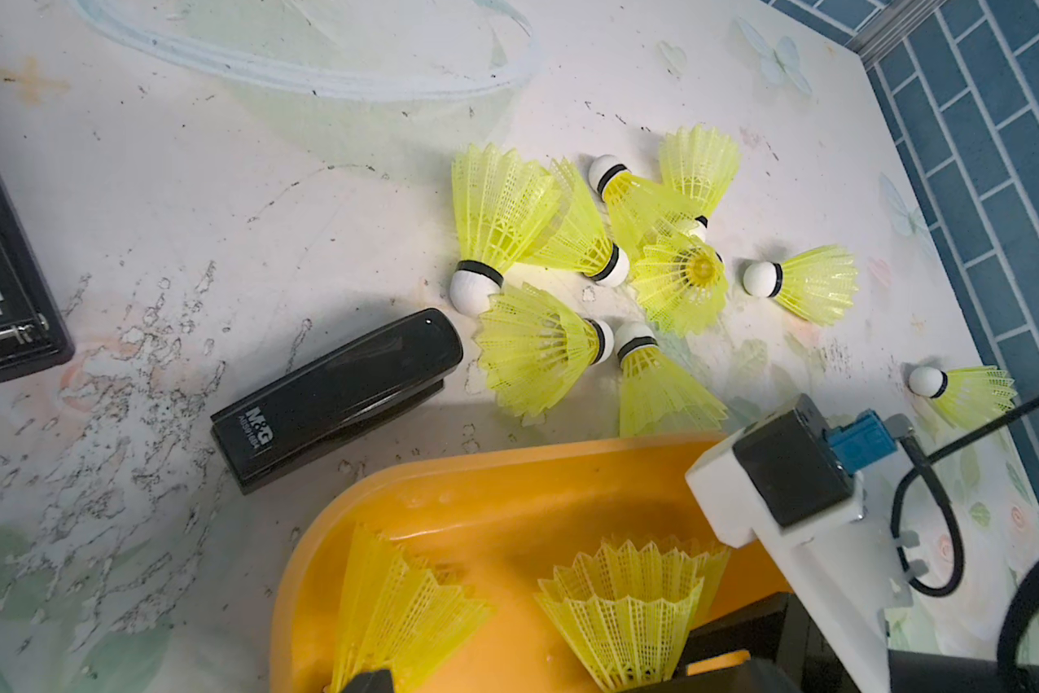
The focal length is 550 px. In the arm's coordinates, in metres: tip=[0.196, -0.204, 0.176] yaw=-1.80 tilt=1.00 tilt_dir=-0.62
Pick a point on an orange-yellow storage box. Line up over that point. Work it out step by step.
Orange-yellow storage box: pixel (476, 495)
Going straight down, the gripper lands at: (379, 652)
Error right in the image ≈ 0.035 m
Error up in the image ≈ 0.056 m
Image right, in the arm's axes = (cos(yaw), sin(yaw)) = (cos(-1.80), sin(-1.80)) = (-0.227, -0.974)
Image up, in the arm's axes = (-sin(yaw), cos(yaw)) = (0.974, -0.227)
Move = error right * image right + error up * image up = 0.035 * (-0.227, -0.974) + 0.056 * (0.974, -0.227) = (0.047, -0.047) m
Goal = tip + move = (0.196, -0.204) + (0.047, -0.047) = (0.243, -0.251) m
Distance to move = sqrt(0.047^2 + (-0.047)^2) = 0.066 m
Lined up already (within 0.02 m)? 0.066 >= 0.02, so no
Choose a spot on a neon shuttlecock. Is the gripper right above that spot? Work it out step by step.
Neon shuttlecock: pixel (620, 613)
Going straight down, the gripper lands at: (379, 652)
Error right in the image ≈ 0.099 m
Error up in the image ≈ 0.013 m
Image right, in the arm's axes = (cos(yaw), sin(yaw)) = (cos(-1.80), sin(-1.80)) = (-0.227, -0.974)
Image up, in the arm's axes = (-sin(yaw), cos(yaw)) = (0.974, -0.227)
Move = error right * image right + error up * image up = 0.099 * (-0.227, -0.974) + 0.013 * (0.974, -0.227) = (-0.010, -0.099) m
Goal = tip + move = (0.196, -0.204) + (-0.010, -0.099) = (0.186, -0.303) m
Distance to move = sqrt((-0.010)^2 + (-0.099)^2) = 0.100 m
Lined up (within 0.02 m)? 0.100 >= 0.02, so no
